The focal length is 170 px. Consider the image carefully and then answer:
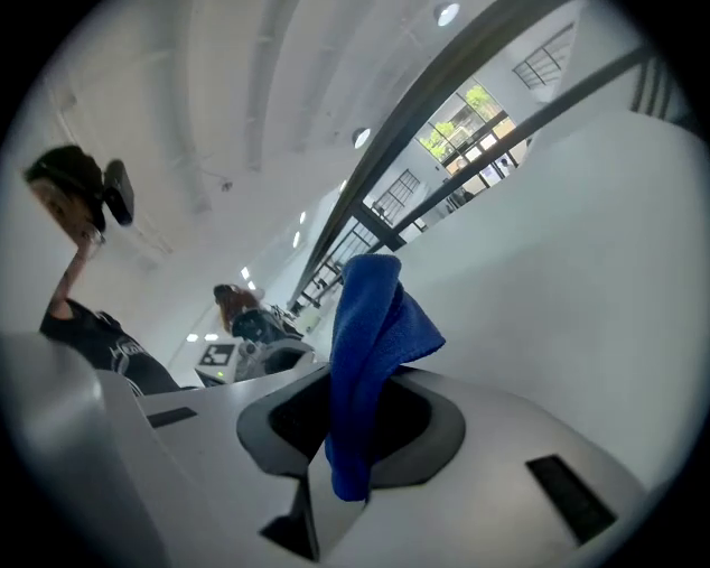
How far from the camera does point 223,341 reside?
0.24 m

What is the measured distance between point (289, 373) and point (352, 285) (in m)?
0.06

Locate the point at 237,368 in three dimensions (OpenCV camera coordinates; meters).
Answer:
(-0.179, 0.129, 0.214)

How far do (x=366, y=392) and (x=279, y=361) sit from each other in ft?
0.74

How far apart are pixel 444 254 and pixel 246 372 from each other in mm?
375

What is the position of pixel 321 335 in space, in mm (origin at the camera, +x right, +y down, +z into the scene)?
(-123, 193, 612)

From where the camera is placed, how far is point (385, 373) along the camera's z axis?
0.269ft

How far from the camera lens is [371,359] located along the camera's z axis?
8.7 centimetres

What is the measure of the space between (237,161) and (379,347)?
4100mm

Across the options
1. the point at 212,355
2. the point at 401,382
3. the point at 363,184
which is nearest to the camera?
the point at 401,382

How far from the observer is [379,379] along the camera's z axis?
0.08 m

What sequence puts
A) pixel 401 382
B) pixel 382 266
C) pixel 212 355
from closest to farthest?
pixel 401 382
pixel 382 266
pixel 212 355

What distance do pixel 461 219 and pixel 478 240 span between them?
0.330ft

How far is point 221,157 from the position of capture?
6.929 feet

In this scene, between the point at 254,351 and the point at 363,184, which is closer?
the point at 254,351

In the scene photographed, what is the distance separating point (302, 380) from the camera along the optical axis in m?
0.08

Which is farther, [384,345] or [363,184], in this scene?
[363,184]

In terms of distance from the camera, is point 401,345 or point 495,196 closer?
point 401,345

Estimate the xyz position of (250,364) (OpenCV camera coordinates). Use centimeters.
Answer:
(-16.4, 12.7, 22.7)

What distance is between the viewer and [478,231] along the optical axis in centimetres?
22.4

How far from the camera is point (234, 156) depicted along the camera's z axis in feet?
7.66

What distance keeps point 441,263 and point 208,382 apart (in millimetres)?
412

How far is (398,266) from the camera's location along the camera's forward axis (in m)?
0.10
